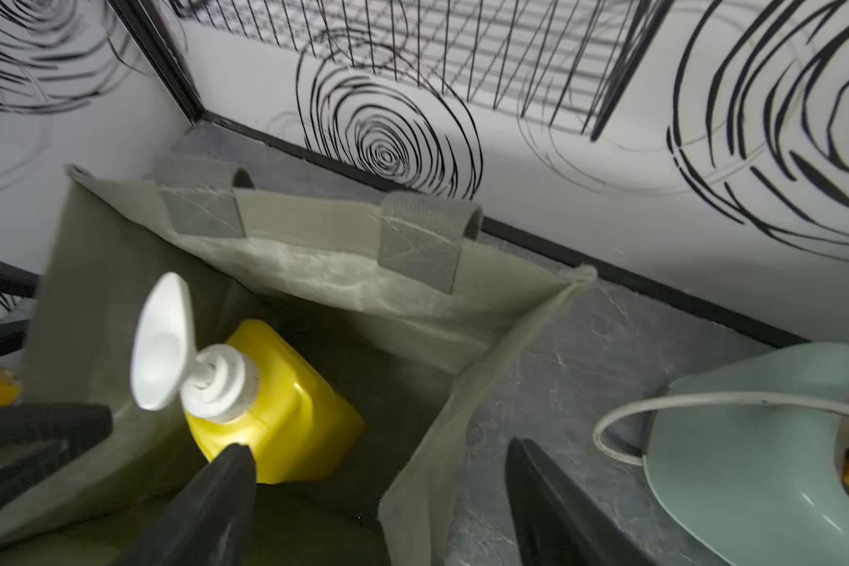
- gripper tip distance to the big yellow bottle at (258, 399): 12.8 centimeters.
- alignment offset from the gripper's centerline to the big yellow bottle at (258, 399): Left 7.0 centimeters and down 6.9 centimeters.
